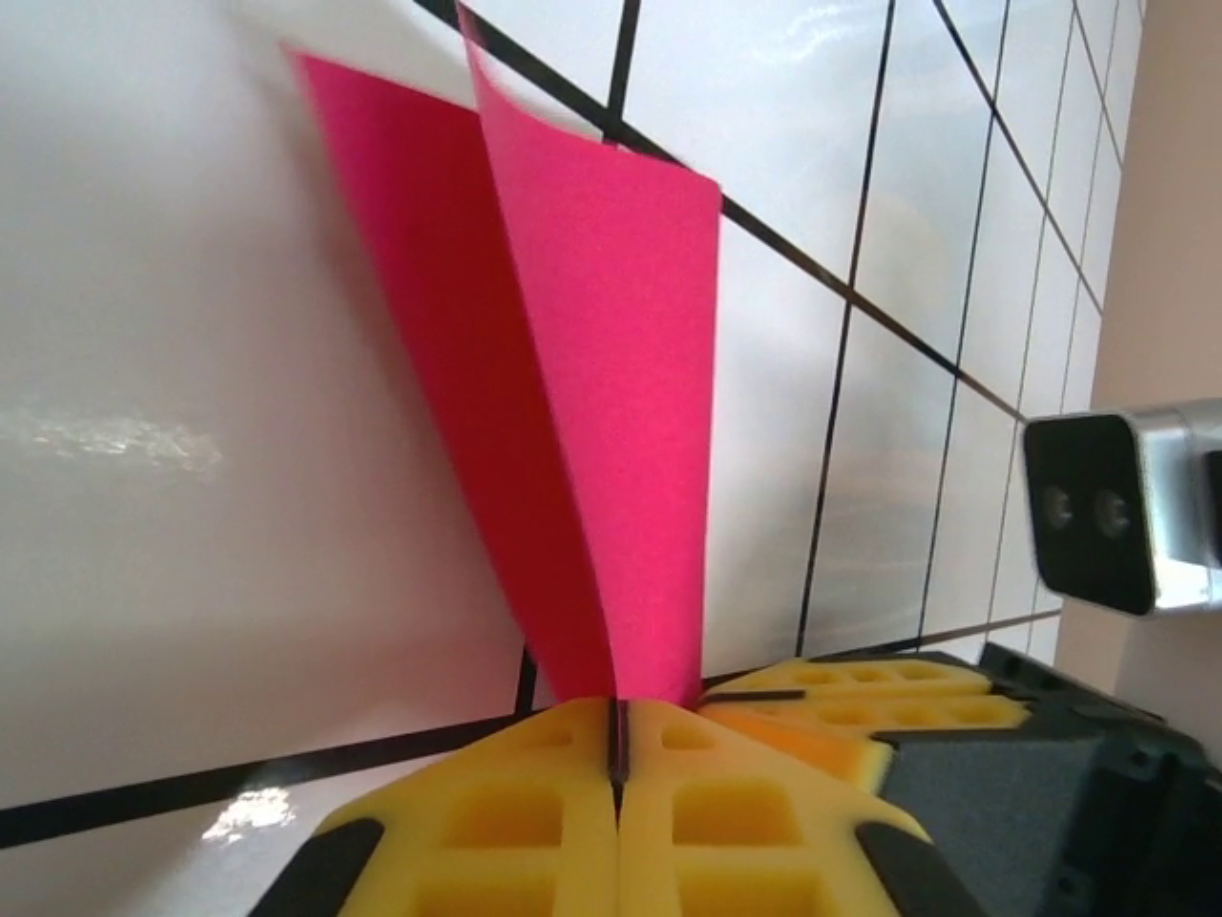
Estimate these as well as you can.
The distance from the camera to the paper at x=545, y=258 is 11 cm.
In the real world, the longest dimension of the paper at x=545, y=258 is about 11 cm.
